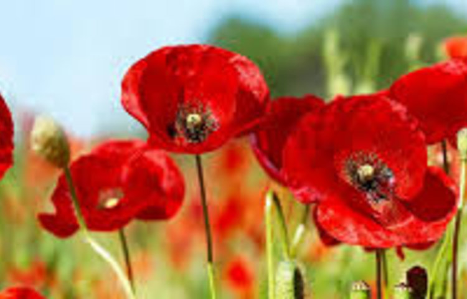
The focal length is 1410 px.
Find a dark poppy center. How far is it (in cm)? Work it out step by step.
Pixel: (193, 124)
Edge pixels: (167, 131), (215, 118)
Apparent span = √((215 − 167)² + (131 − 118)²) = 50 px
Physical span ≈ 2.0 cm
Distance = focal length × physical span ÷ apparent span = 1410 × 2.0 ÷ 50 = 56.4 cm
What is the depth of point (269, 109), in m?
0.56
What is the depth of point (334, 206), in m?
0.54
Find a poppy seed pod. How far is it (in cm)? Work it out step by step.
Pixel: (50, 141)
Edge pixels: (36, 118), (65, 166)
Apparent span = √((65 − 36)² + (166 − 118)²) = 56 px
Physical span ≈ 2.3 cm
Distance = focal length × physical span ÷ apparent span = 1410 × 2.3 ÷ 56 = 57.9 cm
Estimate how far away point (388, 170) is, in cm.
56.0
